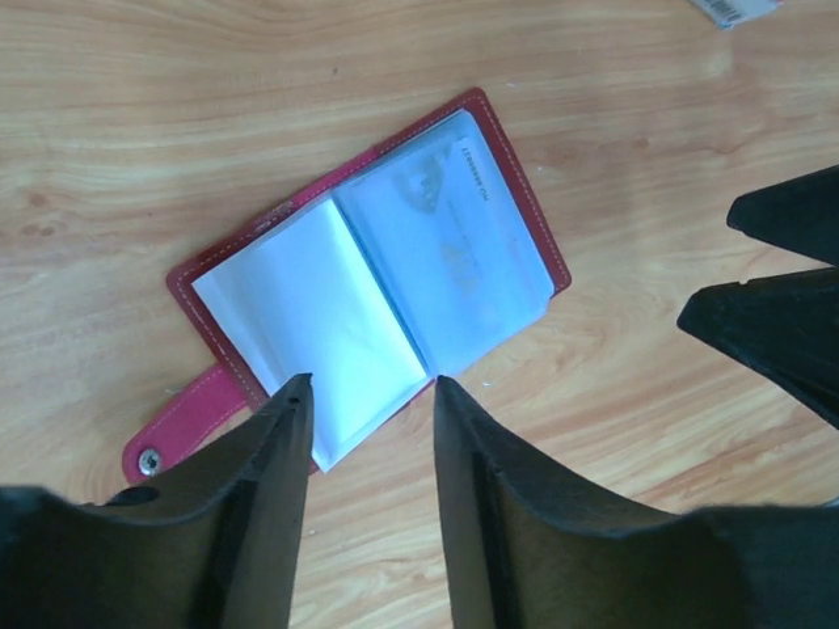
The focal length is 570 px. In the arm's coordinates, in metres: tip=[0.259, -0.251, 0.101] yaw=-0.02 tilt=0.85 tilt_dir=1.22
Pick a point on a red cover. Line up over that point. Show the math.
Red cover: at (194, 416)
Where the gripper would land: (302, 343)
Error right in the image ≈ -0.041 m
Error up in the image ≈ -0.028 m
Image right, in the arm's axes = (cos(yaw), sin(yaw)) = (cos(-0.02), sin(-0.02)) = (1.000, -0.020)
Image up, in the arm's axes = (-sin(yaw), cos(yaw)) = (0.020, 1.000)
Move = error right * image right + error up * image up = -0.041 * (1.000, -0.020) + (-0.028) * (0.020, 1.000) = (-0.042, -0.027) m
Goal = tip + move = (0.259, -0.251) + (-0.042, -0.027) = (0.217, -0.278) m
Length of the move = sqrt((-0.042)^2 + (-0.027)^2) = 0.050 m
Lined up already (within 0.02 m)? 0.050 >= 0.02, so no
